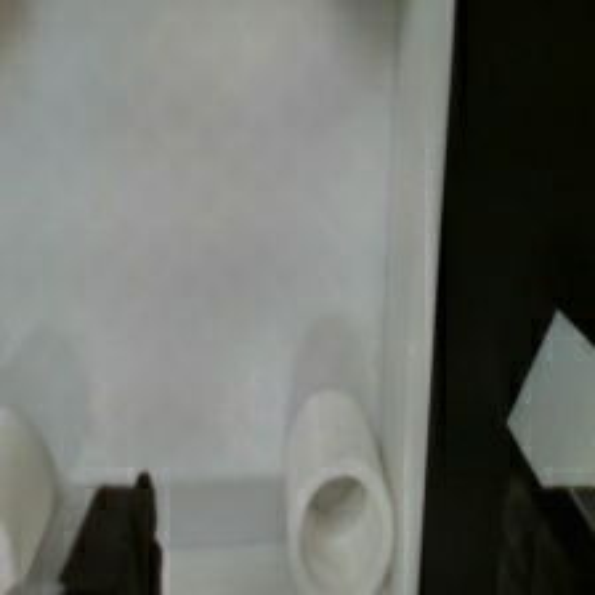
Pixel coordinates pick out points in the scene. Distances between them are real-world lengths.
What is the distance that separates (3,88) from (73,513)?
3.29 inches

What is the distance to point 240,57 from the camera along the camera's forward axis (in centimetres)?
12.7

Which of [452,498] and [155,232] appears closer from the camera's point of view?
[155,232]

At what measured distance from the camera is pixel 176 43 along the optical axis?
125mm

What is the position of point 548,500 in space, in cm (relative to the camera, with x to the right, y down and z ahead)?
(4.4, 2.1, 7.5)

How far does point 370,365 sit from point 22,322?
0.381 ft

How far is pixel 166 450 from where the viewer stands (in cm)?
15.0

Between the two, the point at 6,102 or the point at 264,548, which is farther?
the point at 264,548

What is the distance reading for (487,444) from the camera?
0.161m

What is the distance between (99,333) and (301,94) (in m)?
0.080

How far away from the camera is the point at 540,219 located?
0.476 ft

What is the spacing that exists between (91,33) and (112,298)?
46 millimetres

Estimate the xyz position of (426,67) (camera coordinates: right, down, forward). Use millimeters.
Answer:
(33, -33, 111)

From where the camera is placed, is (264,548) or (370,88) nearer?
(370,88)

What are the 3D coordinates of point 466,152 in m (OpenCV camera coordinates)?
(0.054, -0.026, 0.139)

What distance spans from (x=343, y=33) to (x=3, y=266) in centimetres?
11.4

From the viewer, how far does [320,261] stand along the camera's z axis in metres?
0.140

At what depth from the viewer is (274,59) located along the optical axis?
12.7 cm

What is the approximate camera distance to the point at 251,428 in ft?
0.493

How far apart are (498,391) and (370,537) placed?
5.9 cm

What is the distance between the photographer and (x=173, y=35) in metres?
0.124
